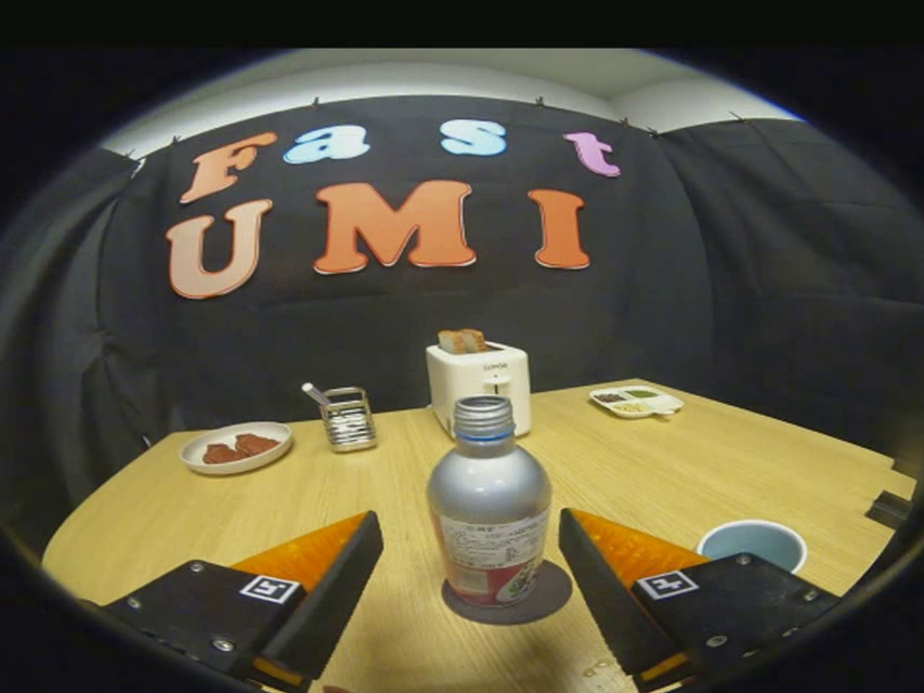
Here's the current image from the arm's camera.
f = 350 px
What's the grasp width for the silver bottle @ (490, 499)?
5.9 centimeters
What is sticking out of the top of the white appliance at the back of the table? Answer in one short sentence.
Slices of bread are sticking out of the top of it.
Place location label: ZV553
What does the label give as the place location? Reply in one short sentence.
The place location is ZV553.
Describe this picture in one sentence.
A gripper with orange and black fingers is open around a silver bottle on a wooden table, with dishes, a toaster and a black curtain with colourful letters behind it.
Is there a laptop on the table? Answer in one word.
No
